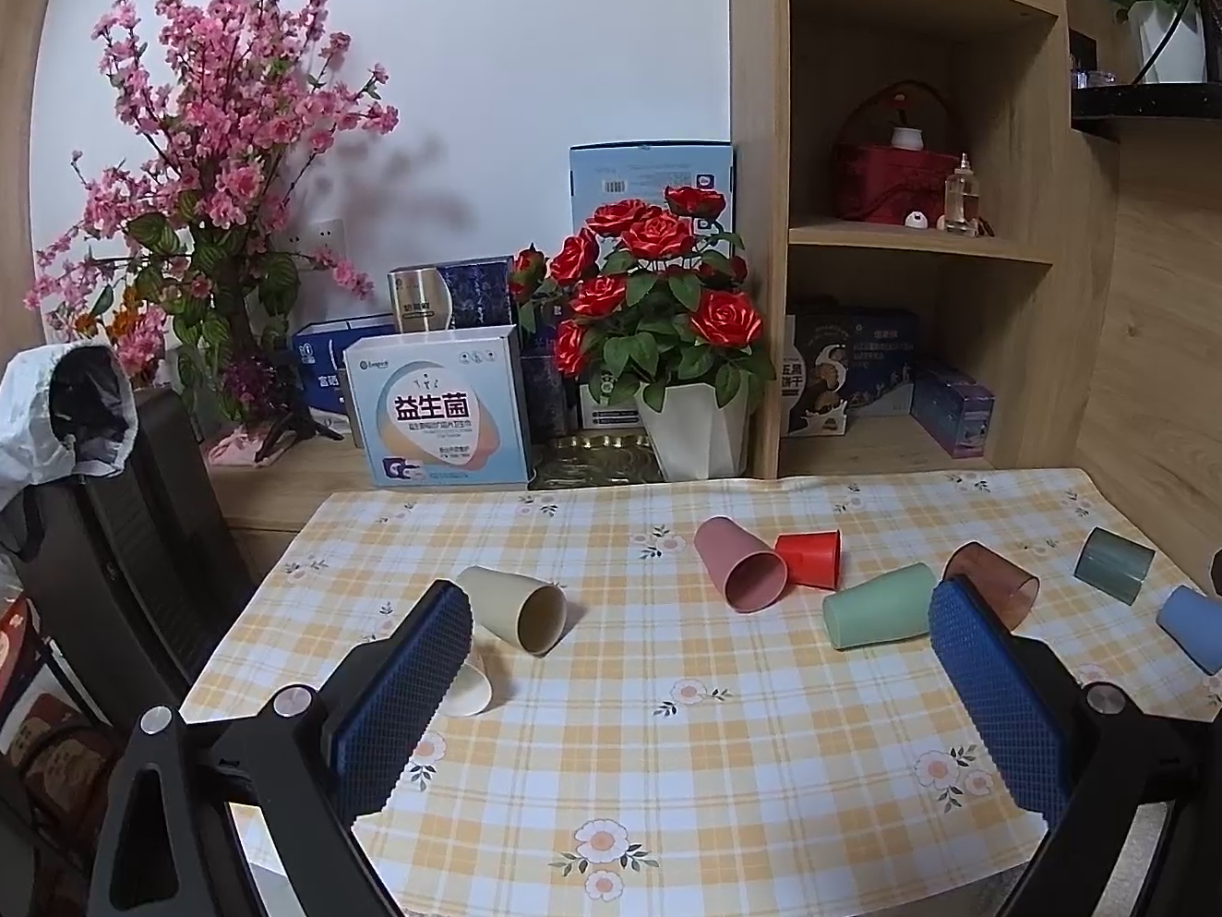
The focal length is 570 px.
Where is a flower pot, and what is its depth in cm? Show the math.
Location: (698, 440)
Edge pixels: (649, 435), (745, 428)
Span in pixels = sqrt((745 - 649)^2 + (435 - 428)^2) = 96 px
True span ≈ 13.1 cm
Distance from the camera = focal length * true span / span in pixels = 570 * 13.1 / 96 = 77.8 cm
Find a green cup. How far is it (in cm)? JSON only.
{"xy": [887, 606], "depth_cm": 48.6}
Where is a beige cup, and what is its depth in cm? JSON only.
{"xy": [513, 619], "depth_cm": 46.6}
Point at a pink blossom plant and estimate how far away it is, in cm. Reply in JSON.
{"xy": [257, 102], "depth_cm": 59.7}
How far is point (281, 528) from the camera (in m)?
0.723
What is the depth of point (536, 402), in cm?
93.6
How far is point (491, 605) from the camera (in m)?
0.486
